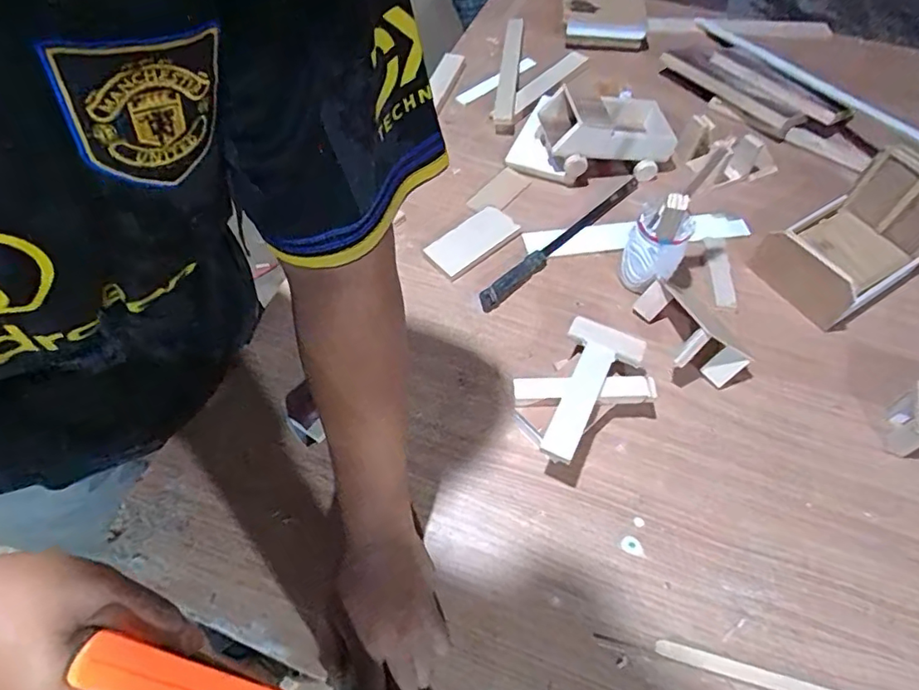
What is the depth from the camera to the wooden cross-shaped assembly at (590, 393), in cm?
56.9
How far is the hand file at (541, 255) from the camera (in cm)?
71.0
